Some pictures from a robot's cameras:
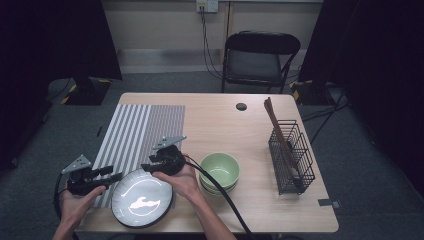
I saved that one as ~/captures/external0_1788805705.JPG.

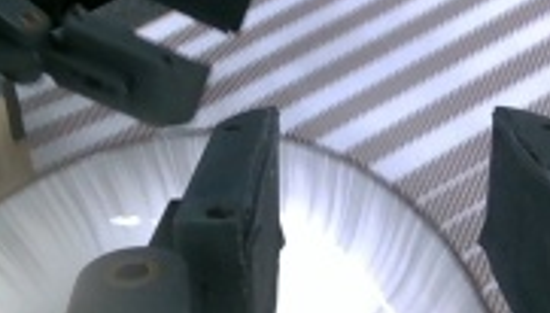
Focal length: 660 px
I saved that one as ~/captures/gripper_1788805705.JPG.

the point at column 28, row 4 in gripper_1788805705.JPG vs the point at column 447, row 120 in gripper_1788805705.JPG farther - The point at column 447, row 120 in gripper_1788805705.JPG
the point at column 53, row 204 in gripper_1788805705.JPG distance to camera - 22 cm
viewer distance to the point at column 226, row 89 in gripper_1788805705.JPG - 29 cm
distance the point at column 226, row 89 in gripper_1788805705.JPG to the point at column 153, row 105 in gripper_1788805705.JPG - 10 cm
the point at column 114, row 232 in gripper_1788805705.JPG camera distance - 22 cm
